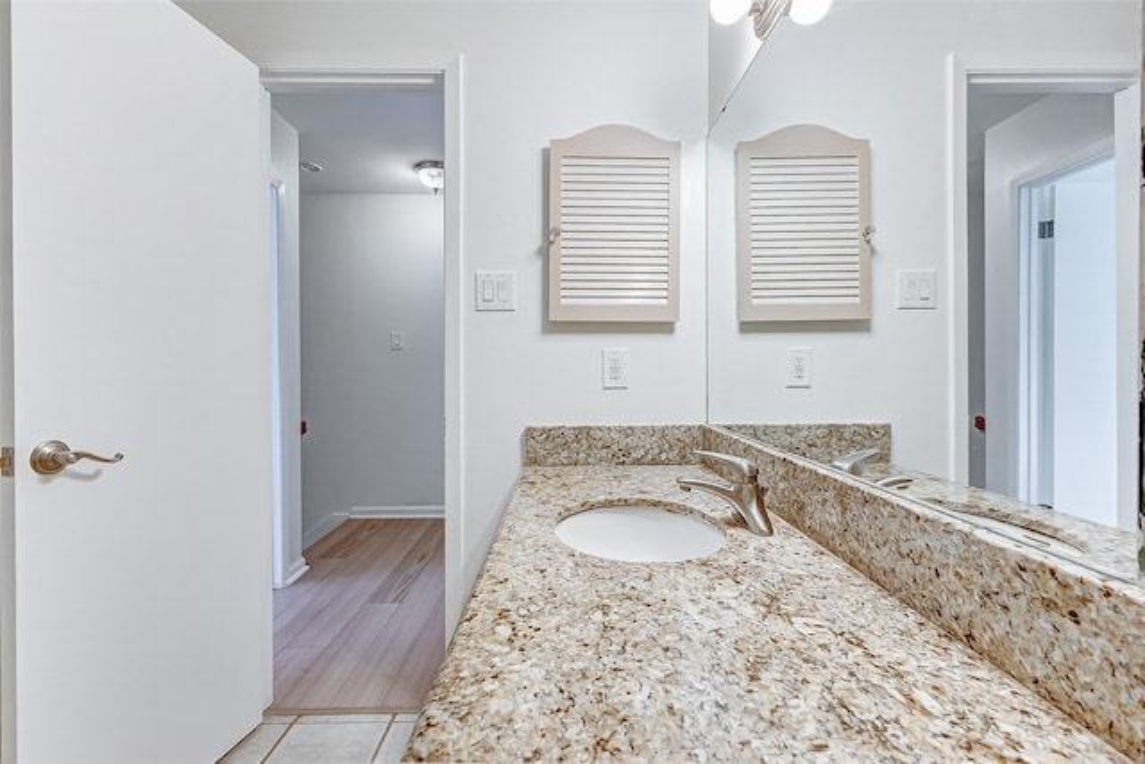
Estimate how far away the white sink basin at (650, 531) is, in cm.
108.1
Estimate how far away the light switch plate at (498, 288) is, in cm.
150.6
